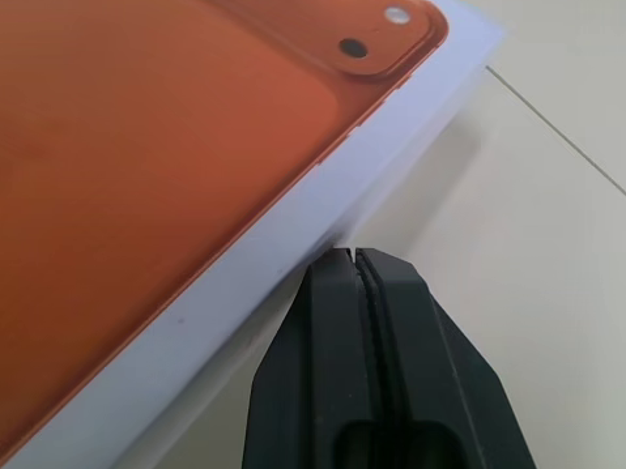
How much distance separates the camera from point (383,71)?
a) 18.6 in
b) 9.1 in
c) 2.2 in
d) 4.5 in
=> d) 4.5 in
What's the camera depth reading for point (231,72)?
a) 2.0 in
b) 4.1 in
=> b) 4.1 in
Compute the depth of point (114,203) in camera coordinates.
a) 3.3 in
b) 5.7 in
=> a) 3.3 in
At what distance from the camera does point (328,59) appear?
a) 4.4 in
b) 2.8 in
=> a) 4.4 in
